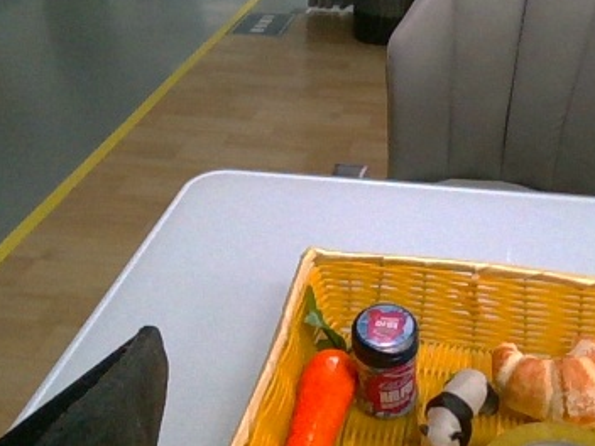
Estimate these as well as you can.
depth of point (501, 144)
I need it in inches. around 42 inches
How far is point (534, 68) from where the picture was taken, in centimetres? around 100 centimetres
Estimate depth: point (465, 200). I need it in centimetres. around 81 centimetres
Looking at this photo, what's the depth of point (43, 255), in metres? around 2.04 metres
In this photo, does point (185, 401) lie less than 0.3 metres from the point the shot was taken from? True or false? false
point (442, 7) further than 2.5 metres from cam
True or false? false
